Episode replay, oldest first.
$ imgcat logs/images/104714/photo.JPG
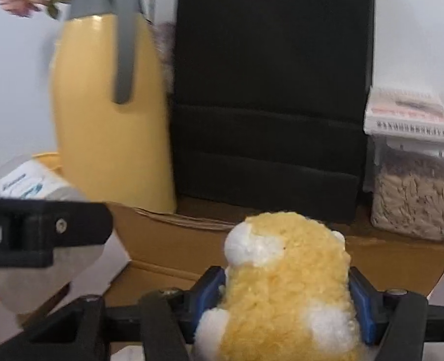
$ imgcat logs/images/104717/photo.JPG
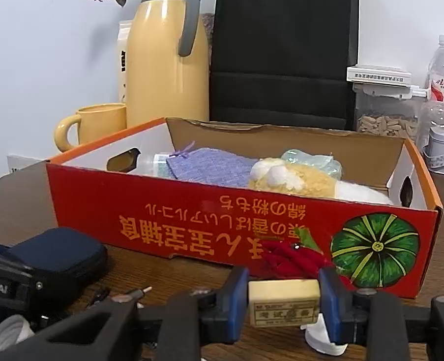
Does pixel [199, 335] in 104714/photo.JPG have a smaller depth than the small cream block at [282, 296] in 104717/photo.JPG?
yes
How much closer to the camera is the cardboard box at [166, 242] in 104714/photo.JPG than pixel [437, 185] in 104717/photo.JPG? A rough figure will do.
4 in
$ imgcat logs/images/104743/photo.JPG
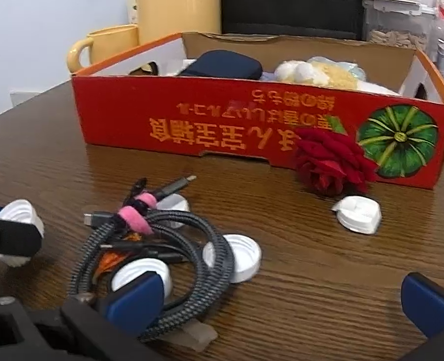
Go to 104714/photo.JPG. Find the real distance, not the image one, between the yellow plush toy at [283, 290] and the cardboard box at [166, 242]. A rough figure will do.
about 10 in
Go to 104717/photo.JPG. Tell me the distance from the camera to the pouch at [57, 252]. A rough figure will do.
about 10 in
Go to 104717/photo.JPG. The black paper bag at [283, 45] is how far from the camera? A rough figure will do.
about 23 in
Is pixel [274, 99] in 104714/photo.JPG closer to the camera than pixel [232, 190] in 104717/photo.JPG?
no
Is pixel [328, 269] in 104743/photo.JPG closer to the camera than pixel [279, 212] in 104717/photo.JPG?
yes
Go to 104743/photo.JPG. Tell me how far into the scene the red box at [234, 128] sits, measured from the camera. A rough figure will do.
about 11 in
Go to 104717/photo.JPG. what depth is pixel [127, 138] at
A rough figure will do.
about 17 in
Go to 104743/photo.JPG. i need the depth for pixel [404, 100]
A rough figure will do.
about 9 in
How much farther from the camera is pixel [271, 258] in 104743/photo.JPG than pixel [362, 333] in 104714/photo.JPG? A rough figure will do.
4 in
